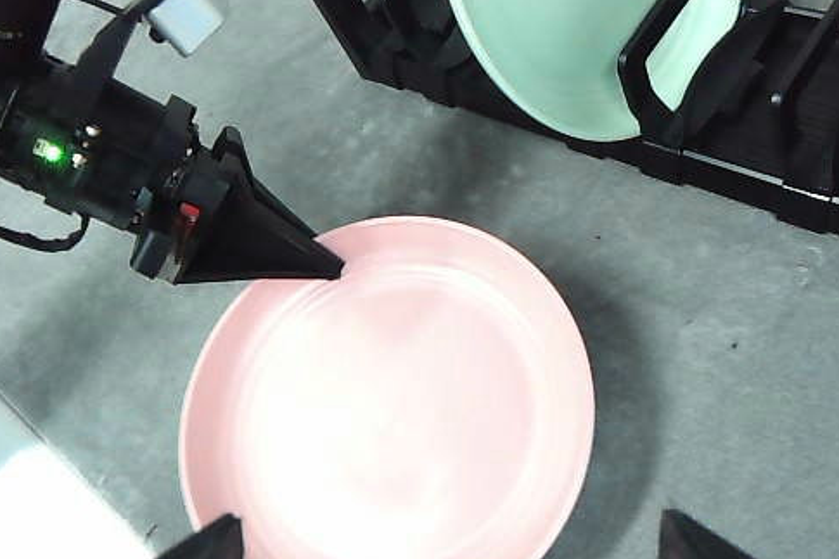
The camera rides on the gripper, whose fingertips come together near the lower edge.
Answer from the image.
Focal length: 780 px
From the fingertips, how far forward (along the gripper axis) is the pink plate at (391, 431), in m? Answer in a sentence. The along-axis distance from the fingertips to the pink plate at (391, 431) works out to 0.257 m.
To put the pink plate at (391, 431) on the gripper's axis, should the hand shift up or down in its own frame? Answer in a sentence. To aim directly at the pink plate at (391, 431), the end effector must shift, in its own frame, down.
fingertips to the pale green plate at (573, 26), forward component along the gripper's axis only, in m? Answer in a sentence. Along the gripper's pointing direction, the pale green plate at (573, 26) lies ahead of the fingertips by 0.328 m.
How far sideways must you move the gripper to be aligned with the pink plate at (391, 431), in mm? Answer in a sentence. The TCP must translate sideways to align with the pink plate at (391, 431), by 30 mm left.
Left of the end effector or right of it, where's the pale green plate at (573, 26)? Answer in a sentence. Measured against the claw, the pale green plate at (573, 26) lies right.
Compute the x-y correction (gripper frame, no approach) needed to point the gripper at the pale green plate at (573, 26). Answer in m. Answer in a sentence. In gripper coordinates, pointing the fingers straight at the pale green plate at (573, 26) calls for a shift of 0.064 m right and 0.082 m up.
